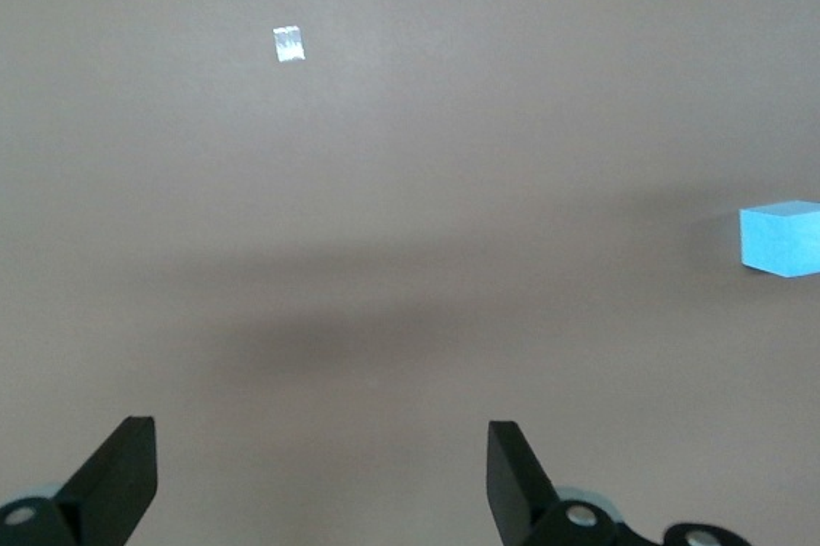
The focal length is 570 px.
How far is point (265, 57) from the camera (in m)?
0.529
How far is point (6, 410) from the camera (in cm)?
57.2
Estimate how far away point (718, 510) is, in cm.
62.1
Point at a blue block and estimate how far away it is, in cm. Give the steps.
Pixel: (780, 233)
Edge pixels: (780, 204), (780, 275)
Size in the image = 275 − 204 = 71 px
Real size ≈ 7.1 cm
Distance from the camera = focal length × real size ÷ size in the image = 570 × 7.1 ÷ 71 = 57.0 cm
